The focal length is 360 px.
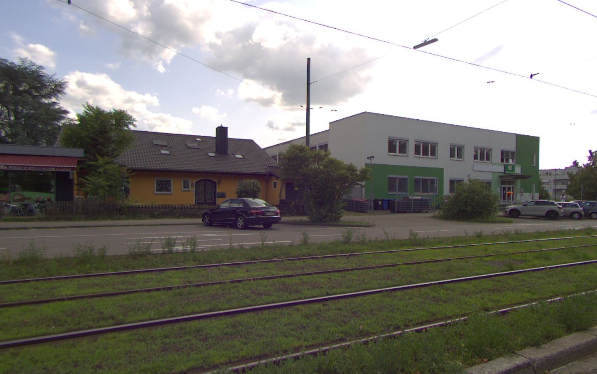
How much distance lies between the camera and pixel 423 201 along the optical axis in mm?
32978

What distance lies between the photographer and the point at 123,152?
2909 cm

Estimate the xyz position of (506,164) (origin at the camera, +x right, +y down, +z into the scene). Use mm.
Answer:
(26133, -2721, 45611)

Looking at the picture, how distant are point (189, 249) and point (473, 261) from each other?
655 cm

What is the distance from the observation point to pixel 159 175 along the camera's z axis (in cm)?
2894

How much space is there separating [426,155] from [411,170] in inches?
108

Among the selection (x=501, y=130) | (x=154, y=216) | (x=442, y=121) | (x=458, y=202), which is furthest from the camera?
(x=501, y=130)

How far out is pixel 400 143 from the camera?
130ft

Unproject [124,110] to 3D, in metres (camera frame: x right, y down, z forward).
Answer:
(-12.76, -5.37, 25.80)

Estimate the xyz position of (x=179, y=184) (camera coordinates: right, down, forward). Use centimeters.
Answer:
(-1006, -22, 2966)

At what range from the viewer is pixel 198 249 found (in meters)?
8.64

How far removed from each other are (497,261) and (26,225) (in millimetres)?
18701

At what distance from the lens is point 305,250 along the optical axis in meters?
8.96

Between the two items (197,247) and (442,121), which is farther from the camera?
(442,121)

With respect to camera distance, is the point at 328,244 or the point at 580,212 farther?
the point at 580,212

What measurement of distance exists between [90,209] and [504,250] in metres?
20.0

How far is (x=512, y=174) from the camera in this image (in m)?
45.1

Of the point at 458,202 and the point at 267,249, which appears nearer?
the point at 267,249

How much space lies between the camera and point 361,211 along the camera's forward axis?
2964 centimetres

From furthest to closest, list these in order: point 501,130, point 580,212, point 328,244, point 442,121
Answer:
point 501,130, point 442,121, point 580,212, point 328,244

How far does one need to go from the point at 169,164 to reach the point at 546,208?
31125 mm

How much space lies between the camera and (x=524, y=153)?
1881 inches

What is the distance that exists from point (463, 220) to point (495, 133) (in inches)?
1063
